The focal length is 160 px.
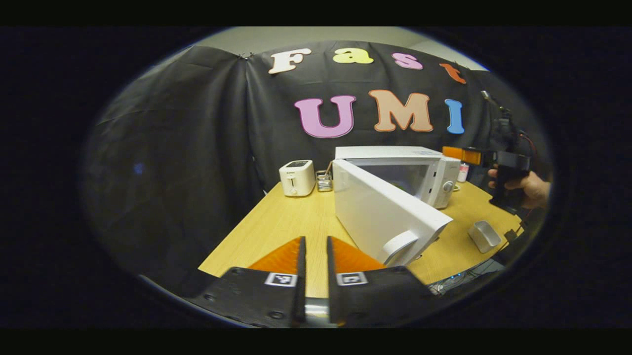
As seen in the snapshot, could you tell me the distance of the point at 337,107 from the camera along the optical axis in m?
0.733

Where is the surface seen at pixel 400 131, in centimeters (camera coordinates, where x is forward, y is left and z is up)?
(73.9, -46.0, 31.2)

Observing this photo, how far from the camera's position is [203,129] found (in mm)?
544

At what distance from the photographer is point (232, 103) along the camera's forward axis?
2.198ft

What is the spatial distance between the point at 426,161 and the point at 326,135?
0.549 meters

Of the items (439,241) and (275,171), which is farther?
(275,171)

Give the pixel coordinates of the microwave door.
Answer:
[380,212]

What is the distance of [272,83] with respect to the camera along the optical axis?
70.6 centimetres

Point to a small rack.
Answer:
[324,181]

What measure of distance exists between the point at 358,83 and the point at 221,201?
3.278 ft

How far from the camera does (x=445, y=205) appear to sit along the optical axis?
1.410 feet

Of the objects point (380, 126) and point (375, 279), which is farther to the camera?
point (380, 126)

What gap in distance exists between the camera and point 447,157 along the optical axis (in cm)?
37.2

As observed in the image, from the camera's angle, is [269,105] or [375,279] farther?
[269,105]

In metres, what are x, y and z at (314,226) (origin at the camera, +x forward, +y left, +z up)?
(0.499, 0.005, -0.169)

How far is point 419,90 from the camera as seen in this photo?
1.938ft

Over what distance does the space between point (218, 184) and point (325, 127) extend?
64.3cm

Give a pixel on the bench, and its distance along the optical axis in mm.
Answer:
(276,227), 512 mm

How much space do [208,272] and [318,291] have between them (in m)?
0.292

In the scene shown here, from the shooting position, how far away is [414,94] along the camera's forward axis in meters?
0.613
